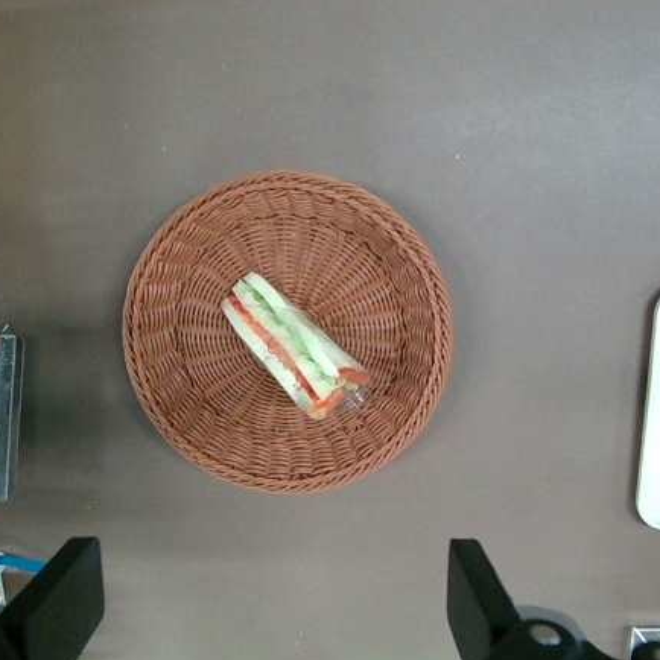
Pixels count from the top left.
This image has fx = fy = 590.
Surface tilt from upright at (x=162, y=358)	33 degrees
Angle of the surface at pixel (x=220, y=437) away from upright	35 degrees
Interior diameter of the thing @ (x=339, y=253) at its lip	273mm
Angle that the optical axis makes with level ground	78 degrees
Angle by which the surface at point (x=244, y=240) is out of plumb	90 degrees
